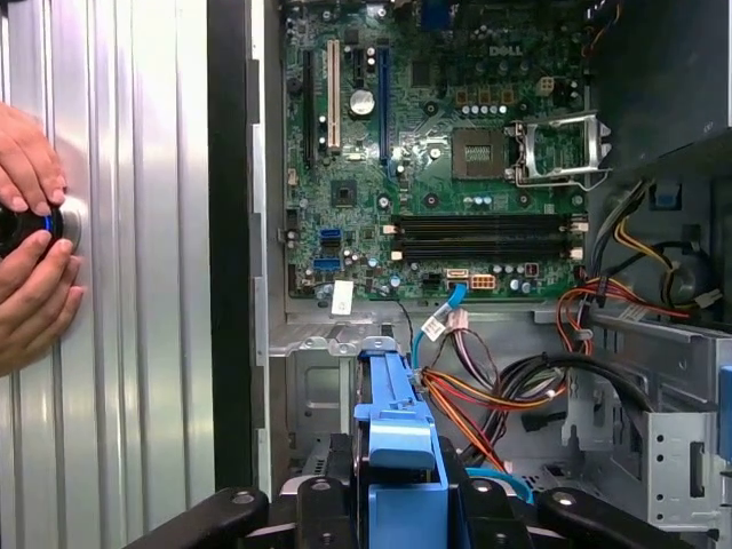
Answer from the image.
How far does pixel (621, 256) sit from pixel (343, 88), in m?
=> The straight-line distance between pixel (343, 88) and pixel (621, 256) is 0.268 m.
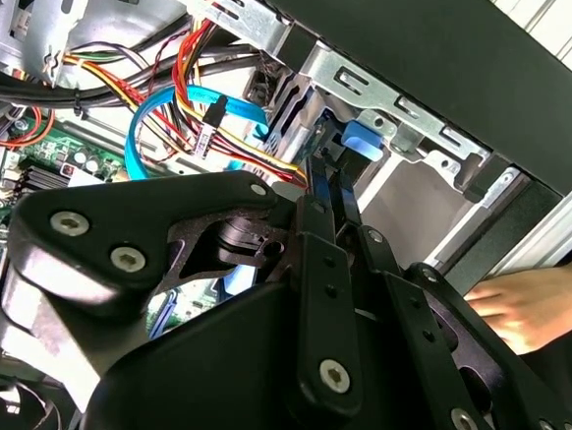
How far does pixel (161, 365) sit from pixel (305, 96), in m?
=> The straight-line distance between pixel (305, 96) and pixel (161, 365) is 0.154 m.
